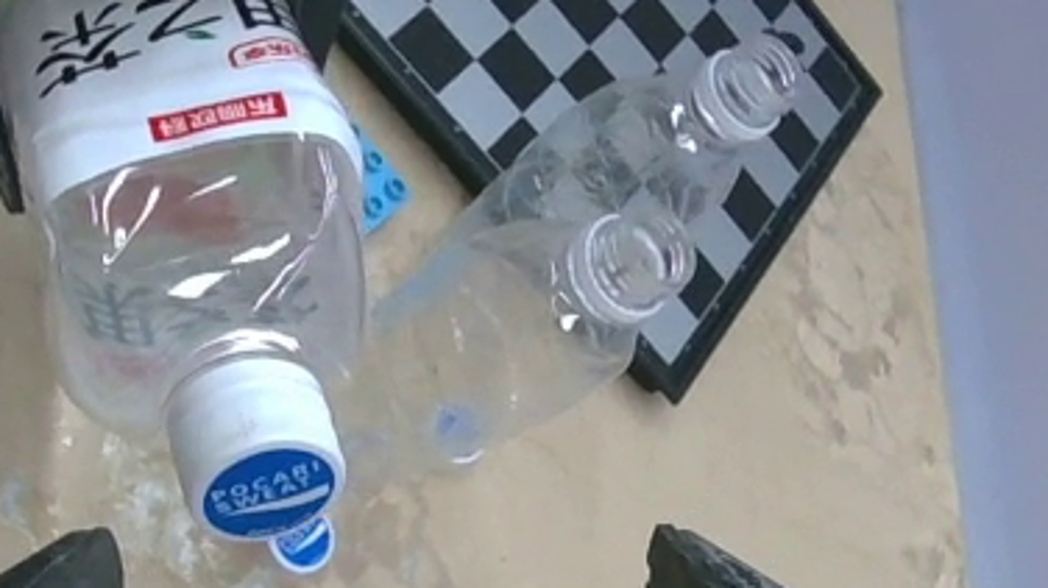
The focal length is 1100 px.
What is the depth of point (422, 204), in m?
0.528
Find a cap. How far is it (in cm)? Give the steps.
Pixel: (249, 422)
Edges: (226, 361), (284, 532)
Size in pixels = √((284 − 226)² + (532 − 361)²) = 181 px
Actual size ≈ 3.4 cm
Distance from the camera = focal length × actual size / size in pixels = 1100 × 3.4 / 181 = 20.7 cm
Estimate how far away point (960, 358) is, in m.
0.709
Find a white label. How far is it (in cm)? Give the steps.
Pixel: (143, 32)
Edges: (0, 76), (291, 12)
Size in pixels = √((291 − 0)² + (76 − 12)²) = 298 px
Actual size ≈ 6.5 cm
Distance from the camera = focal length × actual size / size in pixels = 1100 × 6.5 / 298 = 24.0 cm
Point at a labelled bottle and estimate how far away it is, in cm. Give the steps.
Pixel: (188, 149)
Edges: (43, 227), (359, 162)
Size in pixels = √((359 − 43)² + (227 − 162)²) = 323 px
Actual size ≈ 6.2 cm
Distance from the camera = focal length × actual size / size in pixels = 1100 × 6.2 / 323 = 21.1 cm
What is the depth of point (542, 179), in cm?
40.3
